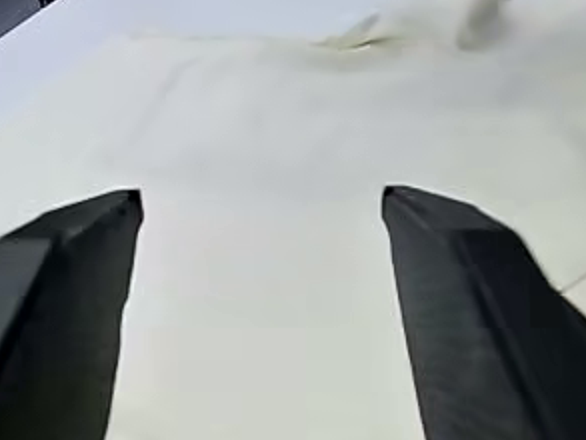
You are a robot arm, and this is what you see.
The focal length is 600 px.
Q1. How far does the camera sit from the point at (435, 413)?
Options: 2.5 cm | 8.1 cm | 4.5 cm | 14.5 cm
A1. 8.1 cm

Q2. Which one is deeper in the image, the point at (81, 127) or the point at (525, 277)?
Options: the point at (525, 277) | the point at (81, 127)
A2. the point at (81, 127)

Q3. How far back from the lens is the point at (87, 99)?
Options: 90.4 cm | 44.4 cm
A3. 44.4 cm

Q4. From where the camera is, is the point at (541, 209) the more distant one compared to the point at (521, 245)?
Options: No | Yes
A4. Yes

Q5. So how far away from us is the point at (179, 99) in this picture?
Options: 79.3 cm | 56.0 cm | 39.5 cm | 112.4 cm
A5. 39.5 cm

